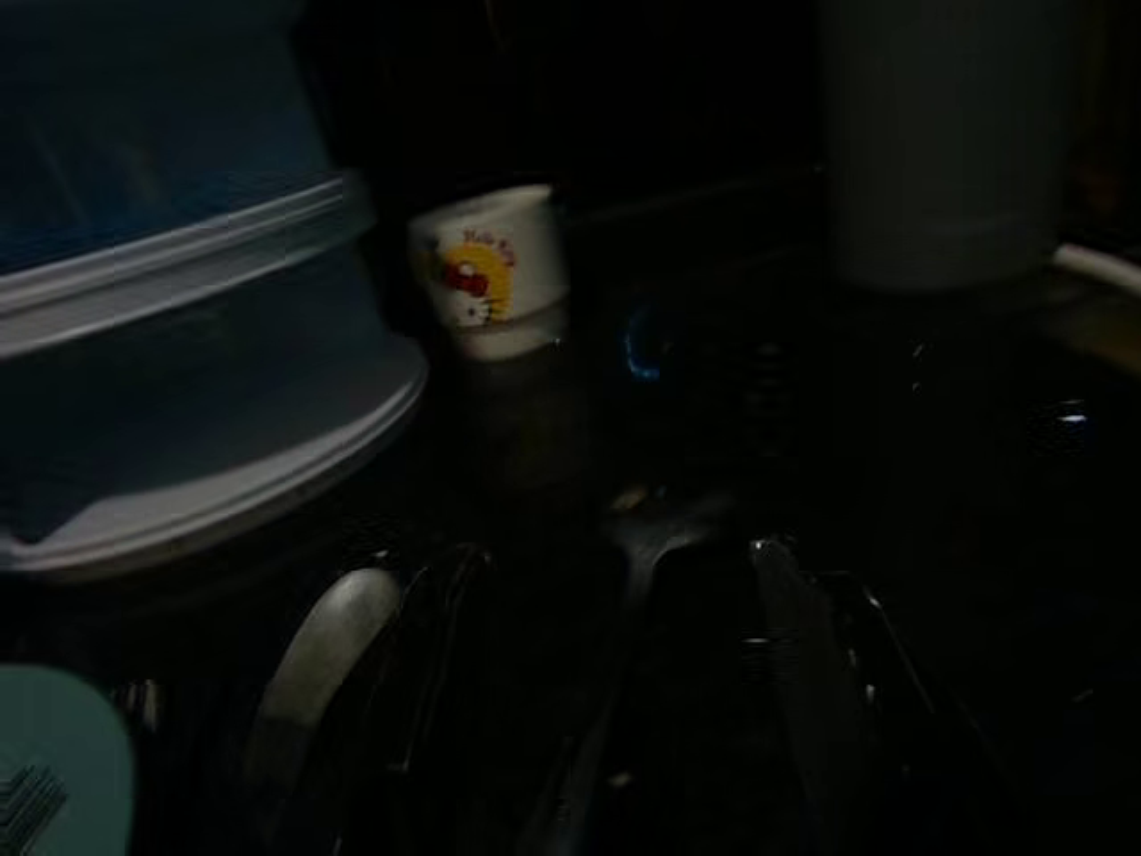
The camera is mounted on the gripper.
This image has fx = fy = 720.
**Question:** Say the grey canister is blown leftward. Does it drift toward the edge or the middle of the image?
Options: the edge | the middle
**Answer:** the middle

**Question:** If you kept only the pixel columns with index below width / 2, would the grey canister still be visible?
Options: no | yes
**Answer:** no

